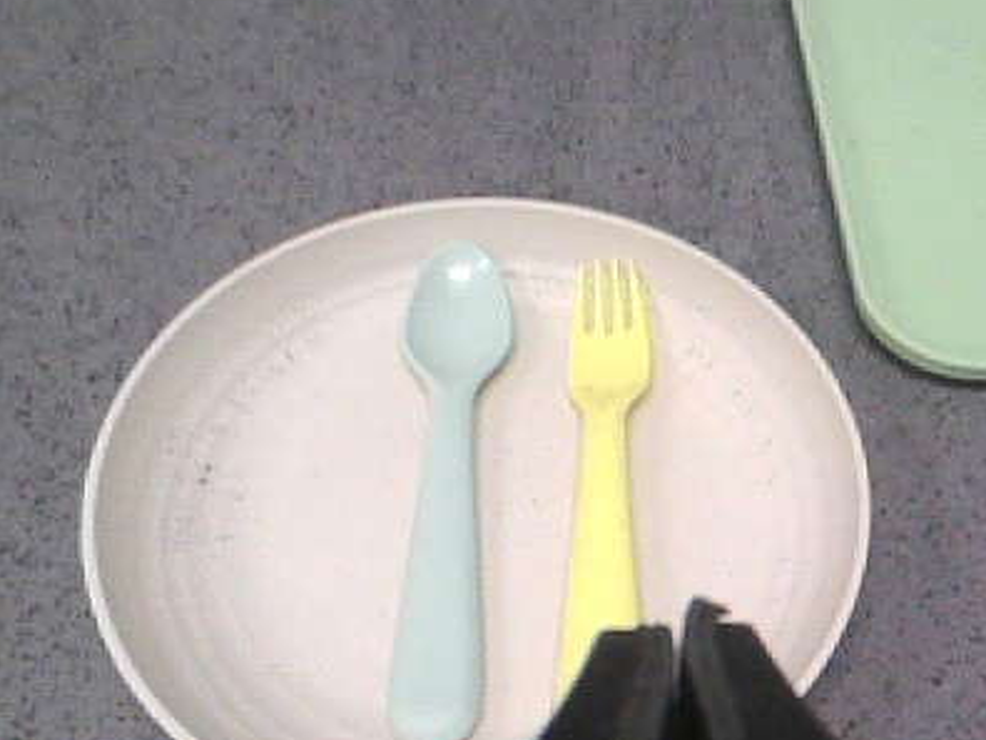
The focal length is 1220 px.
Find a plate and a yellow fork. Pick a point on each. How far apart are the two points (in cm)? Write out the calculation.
Plate: at (255, 459), depth ≈ 33.9 cm
Yellow fork: at (608, 365), depth ≈ 36.3 cm
Gap in the image plane ≈ 10.0 cm
Depth gap = 36.3 - 33.9 = 2.4 cm
Straight-line distance = √(gap in the image plane² + depth gap²) = √(10.0² + 2.4²) = 10.3 cm
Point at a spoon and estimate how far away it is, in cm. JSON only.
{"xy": [459, 310], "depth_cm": 36.5}
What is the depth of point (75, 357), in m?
0.36
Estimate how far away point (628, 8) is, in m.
0.48
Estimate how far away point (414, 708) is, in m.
0.29
